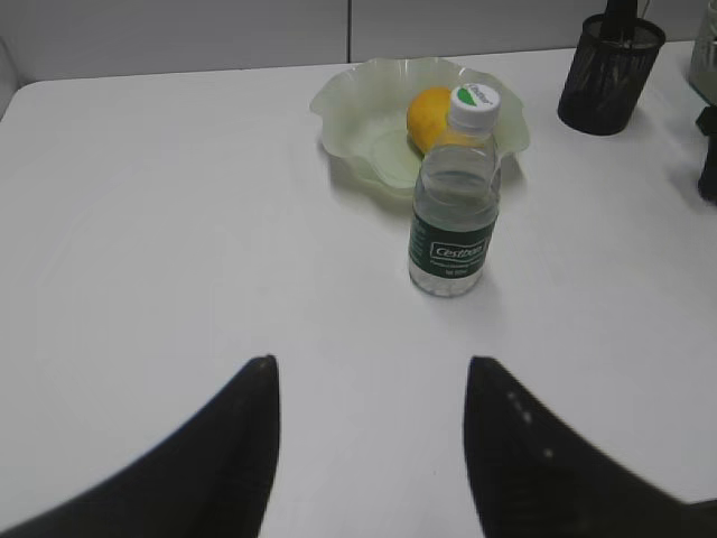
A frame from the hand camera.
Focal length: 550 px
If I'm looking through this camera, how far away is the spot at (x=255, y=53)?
67.2 cm.
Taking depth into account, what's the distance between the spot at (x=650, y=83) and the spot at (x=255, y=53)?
48.4 cm.
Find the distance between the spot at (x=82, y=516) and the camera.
6.4 cm.
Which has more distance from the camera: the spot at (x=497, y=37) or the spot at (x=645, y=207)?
The spot at (x=497, y=37).
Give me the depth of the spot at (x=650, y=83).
68.4 cm.
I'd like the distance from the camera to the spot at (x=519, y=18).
70.7 cm.
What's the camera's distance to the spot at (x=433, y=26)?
69.2 cm.
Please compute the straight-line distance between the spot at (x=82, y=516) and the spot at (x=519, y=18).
75.8 cm.
